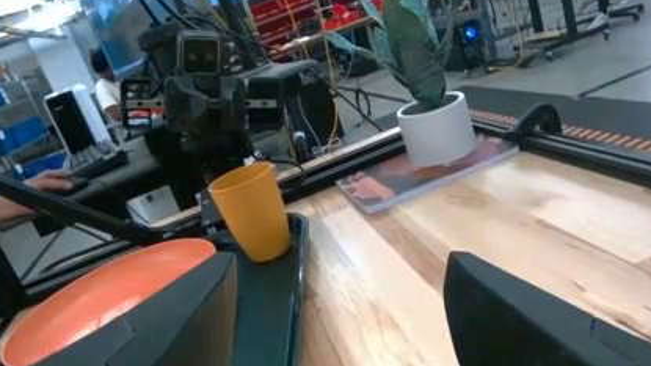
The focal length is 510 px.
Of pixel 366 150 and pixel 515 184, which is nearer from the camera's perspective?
pixel 515 184

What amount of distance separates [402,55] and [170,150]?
26.20 inches

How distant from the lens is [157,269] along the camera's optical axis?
2.109 ft

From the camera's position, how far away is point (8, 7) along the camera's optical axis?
3899 millimetres

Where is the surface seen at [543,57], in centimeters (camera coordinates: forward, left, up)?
(449.2, -186.4, 107.6)

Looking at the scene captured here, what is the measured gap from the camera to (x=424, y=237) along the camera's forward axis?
541mm

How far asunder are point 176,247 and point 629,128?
2762mm

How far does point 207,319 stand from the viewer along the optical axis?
0.274ft

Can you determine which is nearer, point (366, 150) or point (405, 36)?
point (405, 36)

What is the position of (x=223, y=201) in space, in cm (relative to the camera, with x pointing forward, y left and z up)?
(57.8, 11.7, -2.2)

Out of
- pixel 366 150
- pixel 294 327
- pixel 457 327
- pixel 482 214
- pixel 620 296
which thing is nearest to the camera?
pixel 457 327

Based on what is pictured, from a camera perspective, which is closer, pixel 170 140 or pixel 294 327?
pixel 294 327

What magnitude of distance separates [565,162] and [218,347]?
1.946 ft

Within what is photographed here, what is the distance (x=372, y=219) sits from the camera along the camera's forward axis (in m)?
0.624

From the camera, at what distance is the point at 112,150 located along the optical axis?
130.8cm

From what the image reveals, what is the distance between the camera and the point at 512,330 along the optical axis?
0.255 ft

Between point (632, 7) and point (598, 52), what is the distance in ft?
3.443

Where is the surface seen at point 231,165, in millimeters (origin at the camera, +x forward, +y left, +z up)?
(742, 139, 25)

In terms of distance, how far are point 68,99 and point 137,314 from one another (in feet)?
6.540

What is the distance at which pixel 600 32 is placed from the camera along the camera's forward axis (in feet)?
14.670

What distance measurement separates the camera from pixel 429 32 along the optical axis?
70.3 cm

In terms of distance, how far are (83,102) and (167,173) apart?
0.937 metres

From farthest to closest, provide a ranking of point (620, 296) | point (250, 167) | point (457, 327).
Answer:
point (250, 167) → point (620, 296) → point (457, 327)
